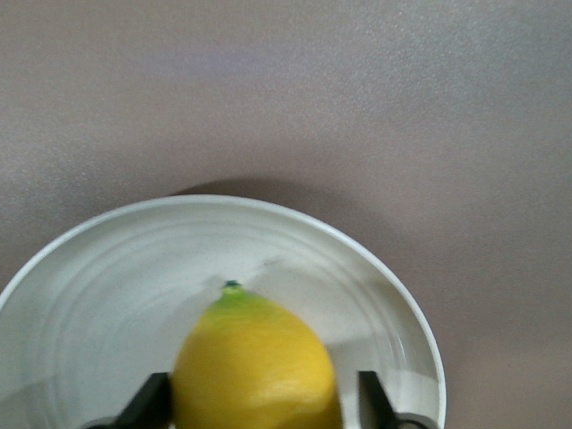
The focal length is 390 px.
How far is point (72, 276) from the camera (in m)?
0.161
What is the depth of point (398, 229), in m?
0.173
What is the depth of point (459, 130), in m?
0.162
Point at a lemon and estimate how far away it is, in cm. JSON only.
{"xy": [257, 384], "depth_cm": 12.4}
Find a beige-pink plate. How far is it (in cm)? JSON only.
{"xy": [77, 290], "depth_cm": 16.5}
